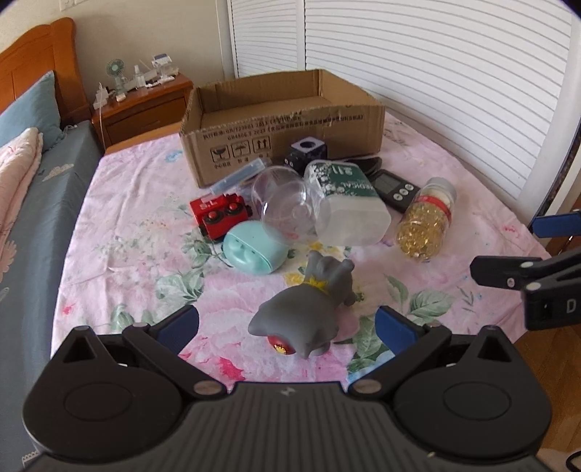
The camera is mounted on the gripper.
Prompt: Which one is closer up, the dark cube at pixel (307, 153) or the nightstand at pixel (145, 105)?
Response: dark cube

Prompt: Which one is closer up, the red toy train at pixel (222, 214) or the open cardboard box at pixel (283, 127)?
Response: red toy train

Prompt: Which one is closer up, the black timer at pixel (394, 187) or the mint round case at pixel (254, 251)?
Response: mint round case

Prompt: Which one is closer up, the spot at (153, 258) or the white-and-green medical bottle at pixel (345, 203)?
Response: white-and-green medical bottle at pixel (345, 203)

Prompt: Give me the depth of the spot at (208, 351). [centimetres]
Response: 18.8

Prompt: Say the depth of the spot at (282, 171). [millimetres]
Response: 250

